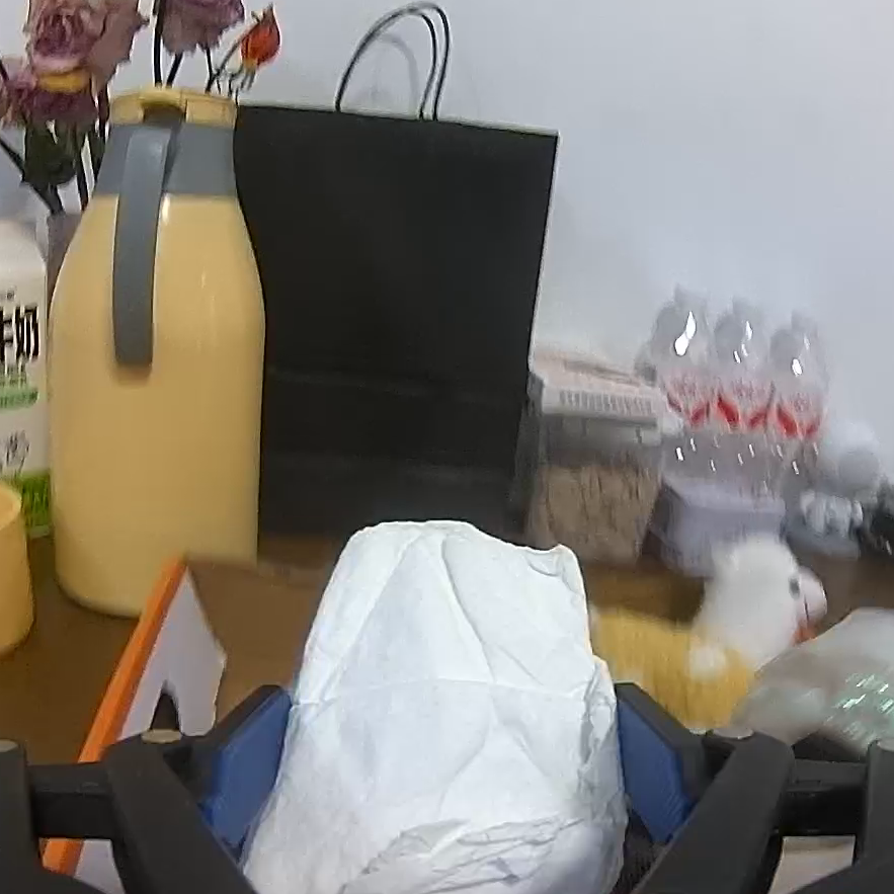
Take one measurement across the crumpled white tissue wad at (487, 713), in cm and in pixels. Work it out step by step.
Physical size ≈ 6.2 cm
Endpoints: (287, 728), (615, 705)
Size in the image = sqrt((615 - 287)^2 + (728 - 705)^2) = 329 px
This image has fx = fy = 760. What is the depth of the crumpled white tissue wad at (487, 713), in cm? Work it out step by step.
Depth = focal length * physical size / size in the image = 760 * 6.2 / 329 = 14.3 cm
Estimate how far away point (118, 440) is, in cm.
39.8
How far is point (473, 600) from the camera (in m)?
0.157
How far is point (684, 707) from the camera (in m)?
0.346
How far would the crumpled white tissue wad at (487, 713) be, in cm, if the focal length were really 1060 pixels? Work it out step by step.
Depth = focal length * physical size / size in the image = 1060 * 6.2 / 329 = 20.0 cm
